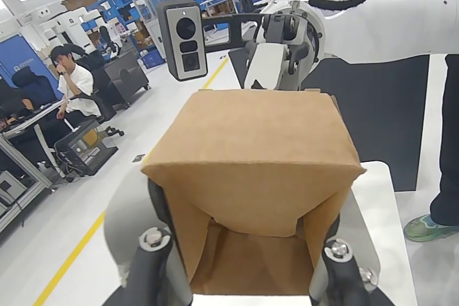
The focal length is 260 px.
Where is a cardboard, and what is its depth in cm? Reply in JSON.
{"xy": [256, 173], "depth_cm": 9.7}
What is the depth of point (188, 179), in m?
0.100
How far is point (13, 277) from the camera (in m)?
1.899
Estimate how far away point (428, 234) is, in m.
1.138
